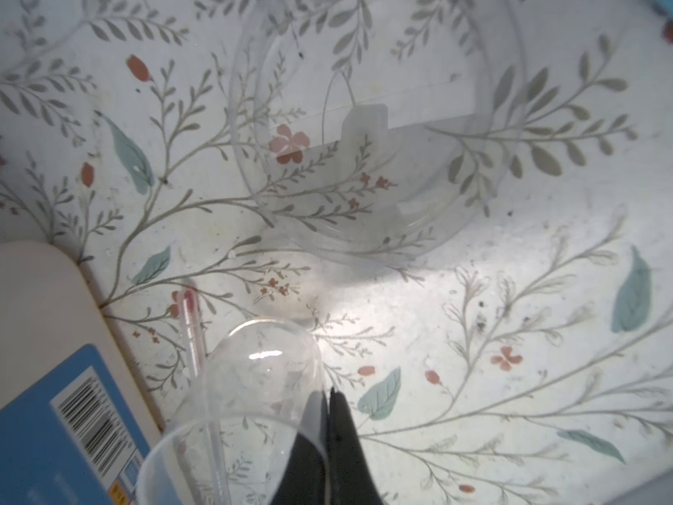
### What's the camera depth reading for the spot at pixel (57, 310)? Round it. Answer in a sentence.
The camera is 12 cm from the spot at pixel (57, 310).

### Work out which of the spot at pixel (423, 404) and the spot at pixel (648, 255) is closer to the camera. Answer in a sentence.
The spot at pixel (648, 255) sits closer.

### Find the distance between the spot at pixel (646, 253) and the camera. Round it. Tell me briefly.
Around 11 cm.

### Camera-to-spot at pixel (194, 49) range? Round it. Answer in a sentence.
The depth is 10 cm.

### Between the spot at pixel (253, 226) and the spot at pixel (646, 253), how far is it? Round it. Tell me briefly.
Close to 15 cm.

